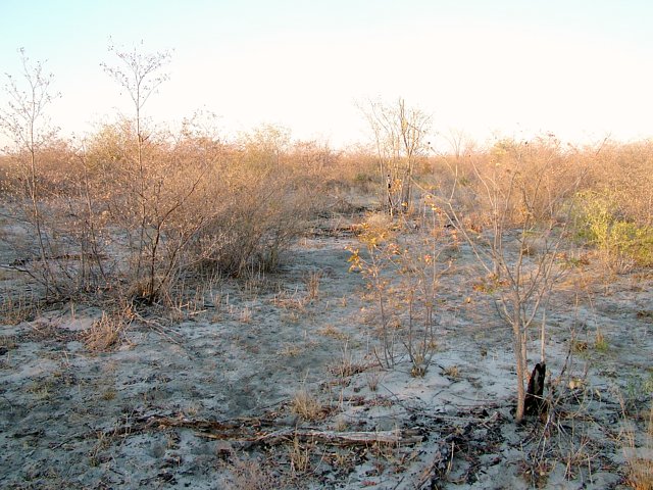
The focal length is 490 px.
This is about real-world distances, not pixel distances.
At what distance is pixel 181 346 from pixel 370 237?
1.97 m

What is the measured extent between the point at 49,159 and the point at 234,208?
7.08 ft

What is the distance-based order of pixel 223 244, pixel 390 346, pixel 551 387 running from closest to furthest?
pixel 551 387 < pixel 390 346 < pixel 223 244

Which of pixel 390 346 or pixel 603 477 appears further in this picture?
pixel 390 346

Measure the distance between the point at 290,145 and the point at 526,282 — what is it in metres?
9.59

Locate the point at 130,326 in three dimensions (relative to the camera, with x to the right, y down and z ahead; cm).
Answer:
(-188, 78, 473)

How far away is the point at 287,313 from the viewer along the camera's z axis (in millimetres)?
5355

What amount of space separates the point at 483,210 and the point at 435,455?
8.78 m

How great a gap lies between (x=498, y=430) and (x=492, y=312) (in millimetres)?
2616

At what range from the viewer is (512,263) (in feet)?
24.7

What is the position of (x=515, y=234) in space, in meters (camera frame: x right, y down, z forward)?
(3.58, -0.20, 9.37)

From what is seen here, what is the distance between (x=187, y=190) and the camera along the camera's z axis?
221 inches

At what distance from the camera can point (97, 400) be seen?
3480 millimetres

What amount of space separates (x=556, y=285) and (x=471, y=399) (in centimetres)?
346

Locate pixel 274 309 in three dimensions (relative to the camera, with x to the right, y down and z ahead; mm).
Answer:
(-571, 718, 5480)

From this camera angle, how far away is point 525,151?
3.43 metres

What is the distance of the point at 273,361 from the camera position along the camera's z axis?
13.8ft

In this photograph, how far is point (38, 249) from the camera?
725 cm

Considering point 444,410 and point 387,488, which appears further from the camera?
point 444,410

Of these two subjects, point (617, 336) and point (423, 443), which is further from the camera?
point (617, 336)

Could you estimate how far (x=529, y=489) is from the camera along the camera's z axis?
2523 millimetres

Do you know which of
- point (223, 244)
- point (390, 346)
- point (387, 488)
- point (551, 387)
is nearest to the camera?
point (387, 488)

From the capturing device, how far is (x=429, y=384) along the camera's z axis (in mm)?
3646
